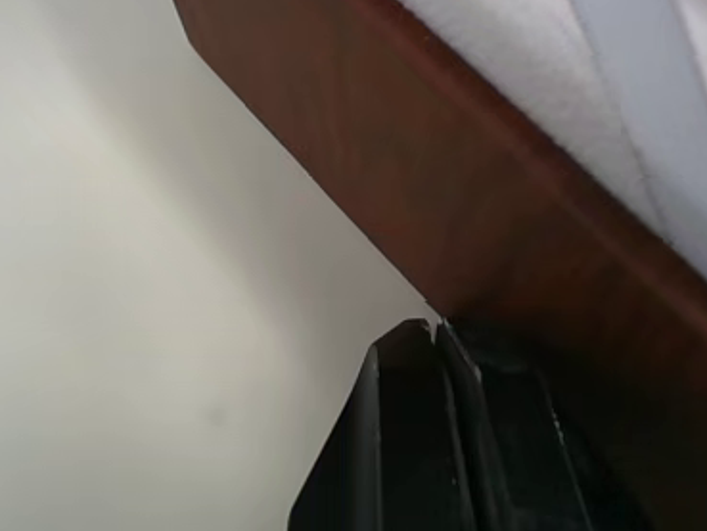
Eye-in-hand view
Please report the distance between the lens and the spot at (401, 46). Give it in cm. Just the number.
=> 6.8
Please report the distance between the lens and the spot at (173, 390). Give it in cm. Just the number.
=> 10.9
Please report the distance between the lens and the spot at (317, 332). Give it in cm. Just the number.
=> 11.0
